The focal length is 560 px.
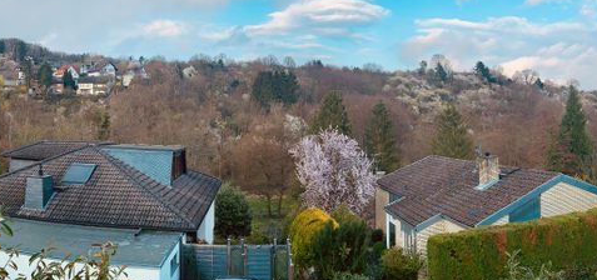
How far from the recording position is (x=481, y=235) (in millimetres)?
14905

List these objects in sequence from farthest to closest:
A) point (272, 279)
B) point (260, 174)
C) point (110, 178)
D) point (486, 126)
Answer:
1. point (486, 126)
2. point (260, 174)
3. point (110, 178)
4. point (272, 279)

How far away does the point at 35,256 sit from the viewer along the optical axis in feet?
16.8

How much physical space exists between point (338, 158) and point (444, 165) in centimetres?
590

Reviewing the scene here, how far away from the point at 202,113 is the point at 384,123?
23.0 m

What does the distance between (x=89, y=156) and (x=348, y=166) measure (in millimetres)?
12359

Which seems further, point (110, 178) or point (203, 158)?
point (203, 158)

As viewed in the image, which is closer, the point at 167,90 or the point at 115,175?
the point at 115,175

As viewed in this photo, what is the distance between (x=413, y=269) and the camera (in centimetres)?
1644

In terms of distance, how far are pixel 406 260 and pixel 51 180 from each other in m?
12.4

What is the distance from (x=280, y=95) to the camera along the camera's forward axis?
225ft

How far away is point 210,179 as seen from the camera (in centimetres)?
2787

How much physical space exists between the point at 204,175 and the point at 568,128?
27003 mm

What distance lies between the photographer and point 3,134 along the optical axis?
160ft

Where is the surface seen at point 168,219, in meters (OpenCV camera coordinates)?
(-3.88, 2.37, 18.08)

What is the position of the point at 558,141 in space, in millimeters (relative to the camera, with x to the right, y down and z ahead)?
(18939, 187, 39355)

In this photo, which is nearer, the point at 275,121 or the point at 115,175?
the point at 115,175

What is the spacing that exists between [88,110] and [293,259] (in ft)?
152

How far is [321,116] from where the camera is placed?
41.1m

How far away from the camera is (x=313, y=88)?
78.9m

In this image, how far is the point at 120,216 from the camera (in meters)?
18.5

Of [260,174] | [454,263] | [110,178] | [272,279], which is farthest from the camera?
[260,174]

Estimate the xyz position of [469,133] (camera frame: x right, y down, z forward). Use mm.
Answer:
(15360, -592, 49139)
